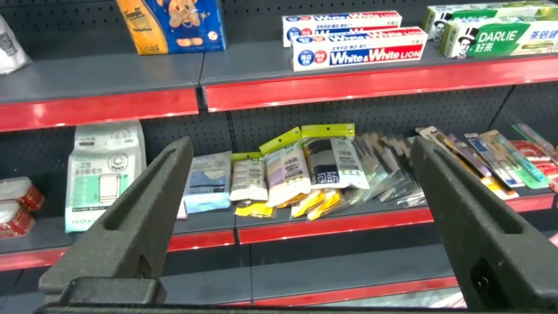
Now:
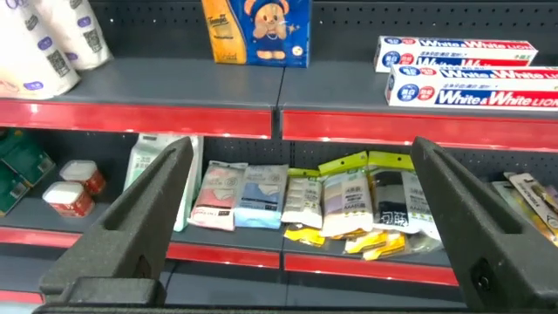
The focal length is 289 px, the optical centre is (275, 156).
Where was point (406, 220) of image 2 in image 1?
[337, 177]
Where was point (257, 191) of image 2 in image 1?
[204, 177]
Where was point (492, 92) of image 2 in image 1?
[369, 50]
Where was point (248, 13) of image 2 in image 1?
[161, 5]
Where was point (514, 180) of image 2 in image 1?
[423, 133]
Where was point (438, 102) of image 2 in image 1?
[331, 63]
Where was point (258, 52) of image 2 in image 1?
[178, 41]
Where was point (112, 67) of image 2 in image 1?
[32, 69]
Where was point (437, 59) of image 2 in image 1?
[330, 31]
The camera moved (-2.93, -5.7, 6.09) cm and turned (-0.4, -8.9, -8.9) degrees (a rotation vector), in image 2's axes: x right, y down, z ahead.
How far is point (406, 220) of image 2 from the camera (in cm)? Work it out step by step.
Same point in image 1: (337, 177)
Lens distortion: small
Without the rotation = (337, 177) rotated by (0.4, 8.9, 8.9) degrees = (382, 189)
Disparity in y = 189 - 220 = -31 px
Pixels from centre = 189 - 156 = 33 px
Depth = (focal length * move down - pixels from centre * move ahead) / disparity = (289 * (-5.7) - 33 * 6.09) / (-31) = (-1647.3 - 200.97) / (-31) = -1848.27 / (-31) = 59.6 cm
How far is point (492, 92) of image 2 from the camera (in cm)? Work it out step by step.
Same point in image 1: (369, 50)
Lens distortion: small
Without the rotation = (369, 50) rotated by (0.4, 8.9, 8.9) degrees = (439, 61)
Disparity in x = 439 - 492 = -53 px
Pixels from centre = 439 - 275 = 164 px
Depth = (focal length * move right - pixels from centre * move ahead) / disparity = (289 * (-2.93) - 164 * 6.09) / (-53) = (-846.77 - 998.76) / (-53) = -1845.53 / (-53) = 34.8 cm
